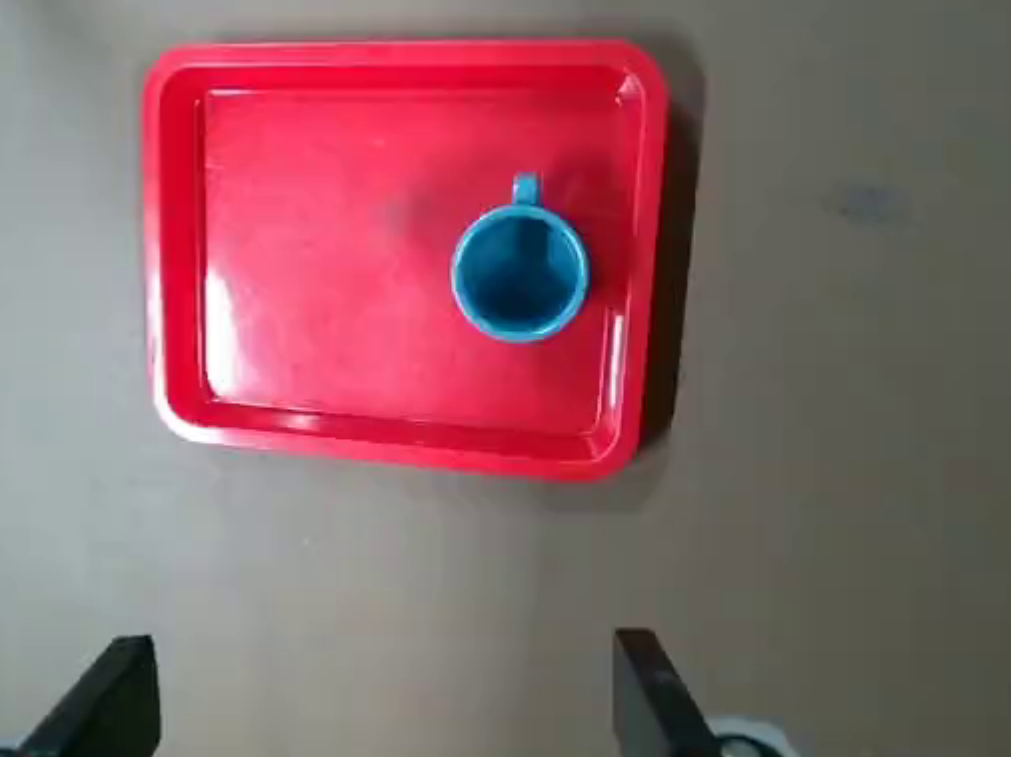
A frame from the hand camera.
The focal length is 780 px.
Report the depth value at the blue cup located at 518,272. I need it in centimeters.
about 49.5cm
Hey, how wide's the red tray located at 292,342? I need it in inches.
about 14.1in
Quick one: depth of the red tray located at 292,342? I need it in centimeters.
about 54.3cm
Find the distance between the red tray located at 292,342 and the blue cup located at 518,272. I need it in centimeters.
about 16.6cm
